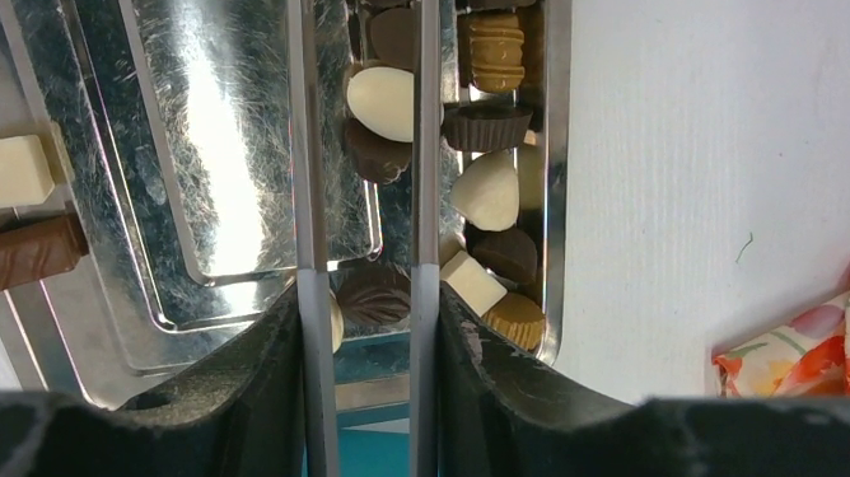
**From the tips of the fingers, how far is it to the white chocolate at pixel (3, 165) (centimetres)? Leave out the unit.**
16.0

**From the tips of the fingers, how far is it to the cream cube at pixel (465, 274) (centimetres)? Leave out the unit.**
10.7

